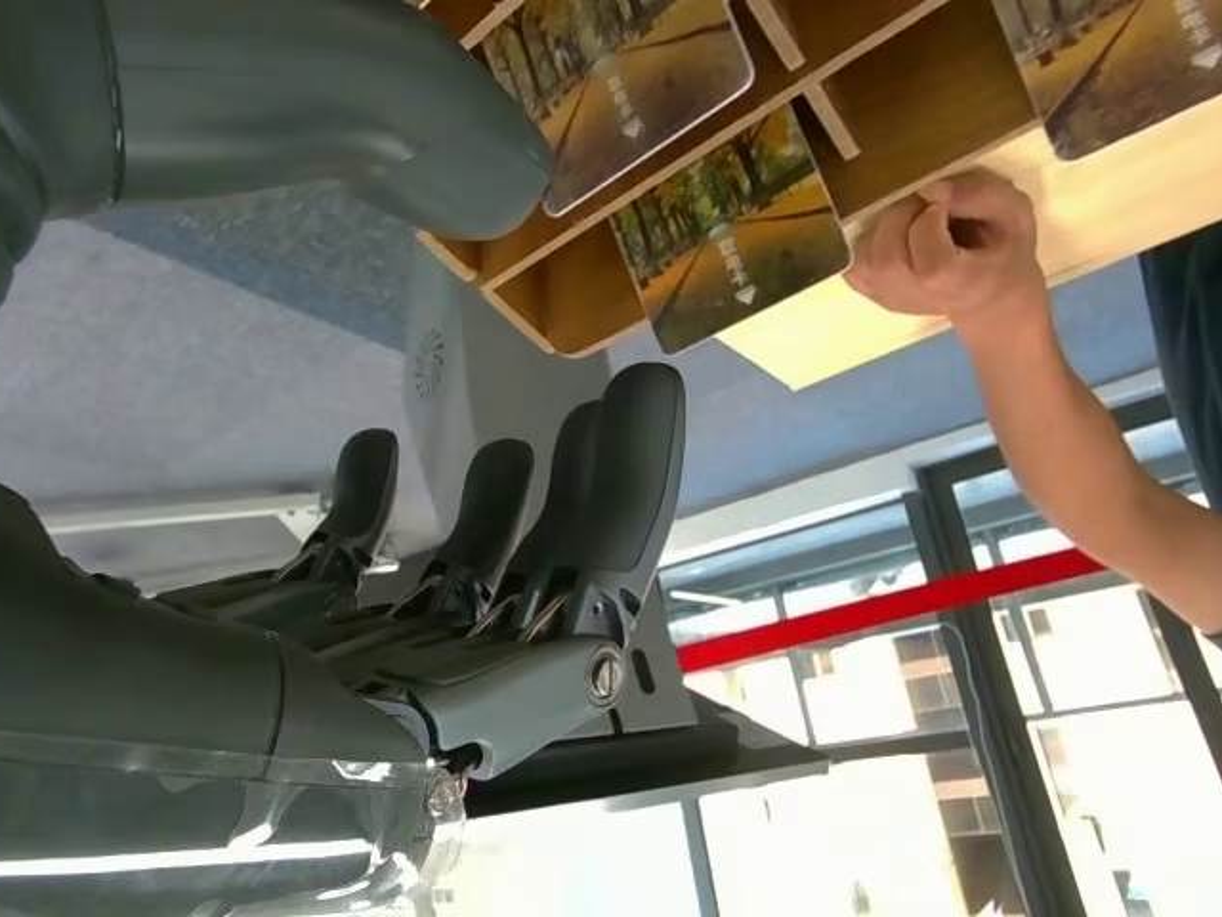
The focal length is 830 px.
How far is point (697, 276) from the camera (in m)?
0.20
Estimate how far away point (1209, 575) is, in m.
0.48
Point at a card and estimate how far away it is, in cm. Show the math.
Position in the image: (732, 239)
Edges: (634, 278), (822, 185)
Size in the image = √((822 − 634)² + (278 − 185)²) = 210 px
Physical size ≈ 4.9 cm
Depth = focal length × physical size / size in the image = 830 × 4.9 / 210 = 19.4 cm
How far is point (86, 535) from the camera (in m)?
2.47
